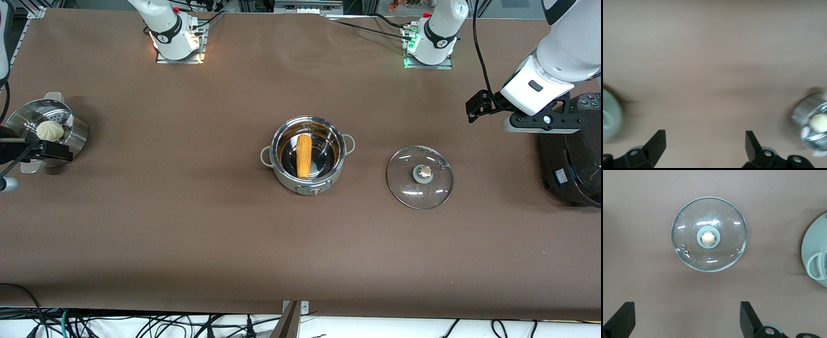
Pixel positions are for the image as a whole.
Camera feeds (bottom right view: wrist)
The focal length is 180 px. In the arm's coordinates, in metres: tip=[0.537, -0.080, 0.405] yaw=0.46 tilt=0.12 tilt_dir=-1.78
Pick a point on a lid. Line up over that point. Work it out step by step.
Lid: at (709, 234)
Where the gripper would land: (705, 236)
Offset right in the image: about 0.013 m
Offset up in the image: about 0.006 m
Image right, in the arm's axes = (cos(yaw), sin(yaw)) = (cos(0.46), sin(0.46)) = (0.896, 0.444)
Image up, in the arm's axes = (-sin(yaw), cos(yaw)) = (-0.444, 0.896)
Move = offset right * image right + offset up * image up = 0.013 * (0.896, 0.444) + 0.006 * (-0.444, 0.896) = (0.009, 0.011) m
Goal = tip + move = (0.537, -0.080) + (0.009, 0.011) = (0.546, -0.069) m
Distance to move = sqrt(0.009^2 + 0.011^2) = 0.014 m
Lined up already (within 0.02 m)? 0.014 < 0.02, so yes
